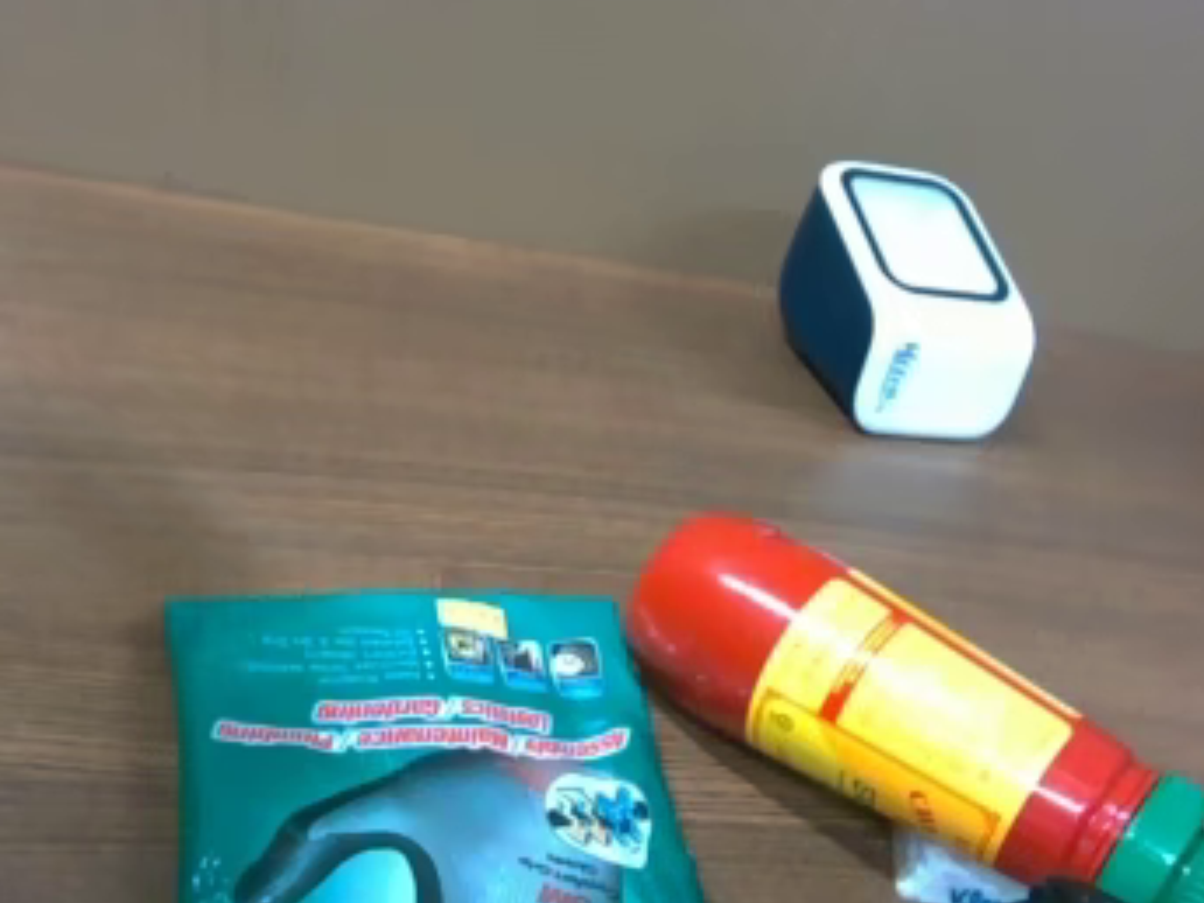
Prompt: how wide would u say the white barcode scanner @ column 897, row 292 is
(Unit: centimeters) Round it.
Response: 12 cm.

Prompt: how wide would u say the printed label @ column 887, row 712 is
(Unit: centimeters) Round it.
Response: 5 cm.

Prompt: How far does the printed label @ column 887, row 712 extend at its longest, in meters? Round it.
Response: 0.07 m.

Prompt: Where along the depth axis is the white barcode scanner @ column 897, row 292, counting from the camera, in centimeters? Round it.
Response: 51 cm.

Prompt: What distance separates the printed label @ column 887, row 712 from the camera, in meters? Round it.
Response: 0.30 m.

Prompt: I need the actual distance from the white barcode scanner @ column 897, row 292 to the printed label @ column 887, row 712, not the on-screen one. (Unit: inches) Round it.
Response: 11 in.

